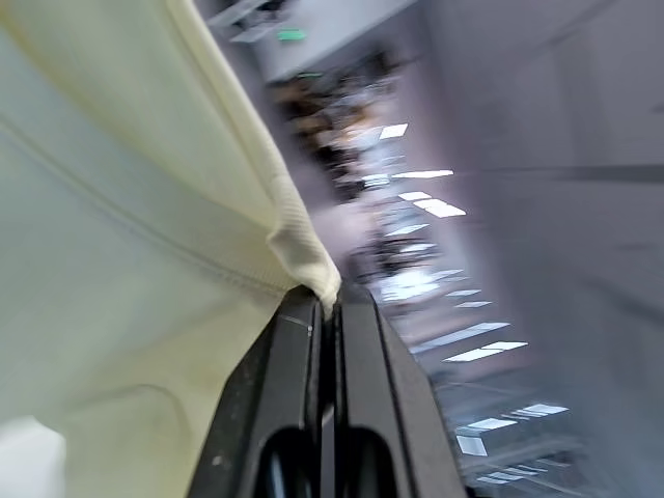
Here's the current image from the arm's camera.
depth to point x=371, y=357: 6 cm
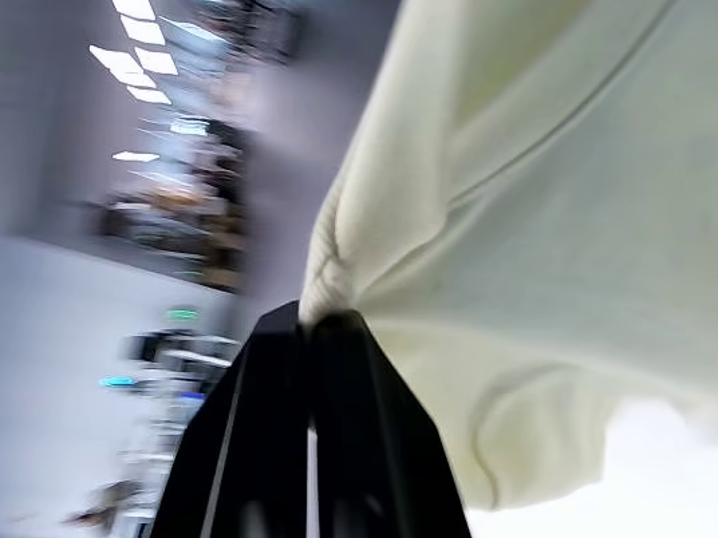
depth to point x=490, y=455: 19 cm
